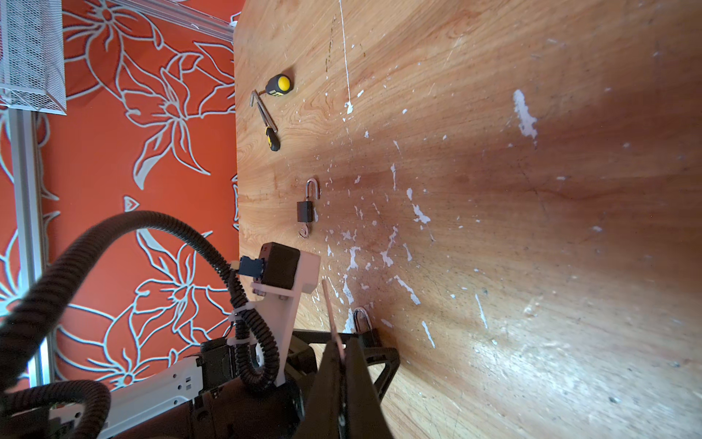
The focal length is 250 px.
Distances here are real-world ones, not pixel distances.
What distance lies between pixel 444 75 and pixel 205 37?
82.6cm

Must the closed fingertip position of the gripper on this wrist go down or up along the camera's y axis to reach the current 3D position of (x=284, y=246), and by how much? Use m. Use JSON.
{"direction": "up", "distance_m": 0.025}

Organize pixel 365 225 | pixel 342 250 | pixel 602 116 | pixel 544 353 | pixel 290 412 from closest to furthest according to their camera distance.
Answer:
1. pixel 602 116
2. pixel 544 353
3. pixel 290 412
4. pixel 365 225
5. pixel 342 250

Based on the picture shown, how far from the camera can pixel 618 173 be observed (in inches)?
4.41

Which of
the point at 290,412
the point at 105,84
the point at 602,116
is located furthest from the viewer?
the point at 105,84

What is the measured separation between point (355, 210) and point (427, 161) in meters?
0.101

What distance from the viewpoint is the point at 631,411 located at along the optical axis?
0.111m

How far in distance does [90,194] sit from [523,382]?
2.835 feet

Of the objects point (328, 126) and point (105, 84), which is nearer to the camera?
point (328, 126)

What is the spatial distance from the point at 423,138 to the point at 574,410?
0.176m

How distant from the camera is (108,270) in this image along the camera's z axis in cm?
62.1

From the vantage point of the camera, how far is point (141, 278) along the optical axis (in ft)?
2.161

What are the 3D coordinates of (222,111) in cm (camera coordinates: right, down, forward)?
(-37.2, -29.3, 76.1)

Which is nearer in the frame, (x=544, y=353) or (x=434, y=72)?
(x=544, y=353)

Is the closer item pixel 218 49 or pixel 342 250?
pixel 342 250

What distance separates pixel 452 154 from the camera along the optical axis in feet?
0.581

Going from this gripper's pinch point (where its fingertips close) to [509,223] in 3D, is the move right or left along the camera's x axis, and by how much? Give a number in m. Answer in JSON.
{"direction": "right", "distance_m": 0.101}

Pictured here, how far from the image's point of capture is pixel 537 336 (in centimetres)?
13.8

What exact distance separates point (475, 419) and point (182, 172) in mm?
805

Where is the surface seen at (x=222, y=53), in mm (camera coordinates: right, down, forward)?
(-369, -455, 754)

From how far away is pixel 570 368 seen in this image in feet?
0.418

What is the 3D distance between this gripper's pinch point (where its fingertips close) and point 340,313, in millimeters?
218

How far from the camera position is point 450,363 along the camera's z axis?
0.183 metres

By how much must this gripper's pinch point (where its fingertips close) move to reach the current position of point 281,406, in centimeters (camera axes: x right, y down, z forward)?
(-4.1, 7.4, 7.4)

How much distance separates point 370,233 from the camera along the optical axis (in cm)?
25.2

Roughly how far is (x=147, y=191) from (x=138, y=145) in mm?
112

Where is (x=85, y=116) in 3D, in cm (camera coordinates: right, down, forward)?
(-61.9, -21.5, 58.9)
